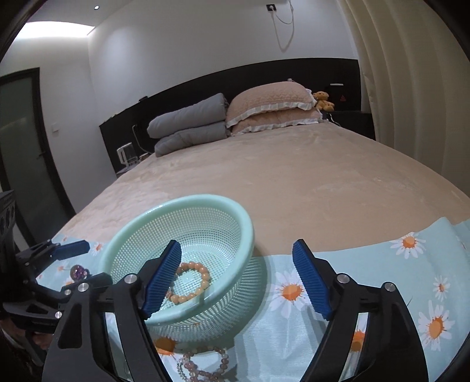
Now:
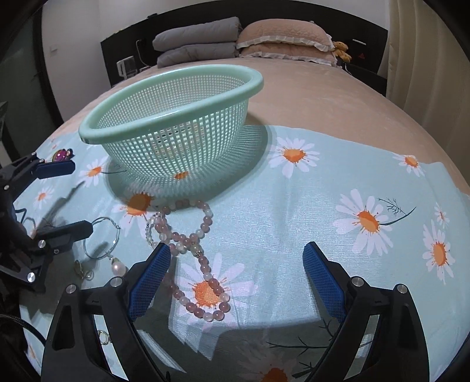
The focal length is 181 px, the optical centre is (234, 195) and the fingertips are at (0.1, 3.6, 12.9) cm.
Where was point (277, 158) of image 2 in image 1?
[276, 299]
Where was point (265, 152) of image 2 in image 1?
[266, 294]
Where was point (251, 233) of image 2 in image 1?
[260, 368]
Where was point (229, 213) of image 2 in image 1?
[241, 354]
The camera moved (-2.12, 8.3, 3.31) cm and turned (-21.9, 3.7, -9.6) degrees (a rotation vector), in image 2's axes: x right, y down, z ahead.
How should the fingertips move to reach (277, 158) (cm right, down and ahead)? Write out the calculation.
Match in image 1: (276, 299)
Lens distortion: too large to triangulate
Depth by eye ≈ 17.1 cm
Right of the camera ≈ 4.2 cm
Down from the camera ≈ -3.6 cm
Offset = (right, down, depth) − fingertips = (4.2, -3.6, 17.1) − (0.1, 3.6, 12.9) = (4.1, -7.2, 4.2) cm
Between the fingers? no
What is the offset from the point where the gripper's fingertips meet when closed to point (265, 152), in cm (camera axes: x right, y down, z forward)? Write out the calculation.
Match in image 1: (266, 294)
Lens distortion: too large to triangulate
Depth by eye ≈ 17.8 cm
Right of the camera ≈ 3.2 cm
Down from the camera ≈ -4.3 cm
Offset = (right, down, depth) − fingertips = (3.2, -4.3, 17.8) − (0.1, 3.6, 12.9) = (3.1, -7.9, 4.9) cm
Between the fingers? no
